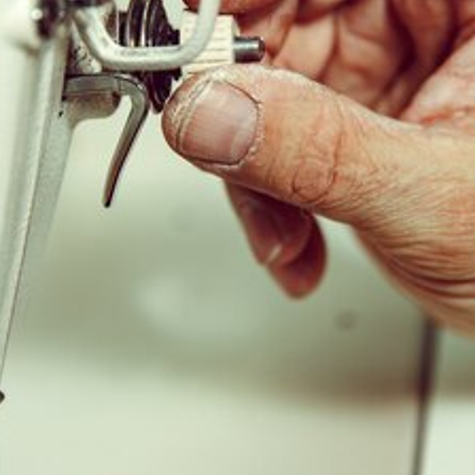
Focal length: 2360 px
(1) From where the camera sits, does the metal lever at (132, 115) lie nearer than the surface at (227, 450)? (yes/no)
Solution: yes
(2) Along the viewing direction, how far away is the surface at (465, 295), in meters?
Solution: Roughly 0.667 m from the viewpoint.
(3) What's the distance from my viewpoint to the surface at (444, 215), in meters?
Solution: It's 0.622 m away.
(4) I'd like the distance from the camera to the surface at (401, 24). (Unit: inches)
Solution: It's 28.0 in away.
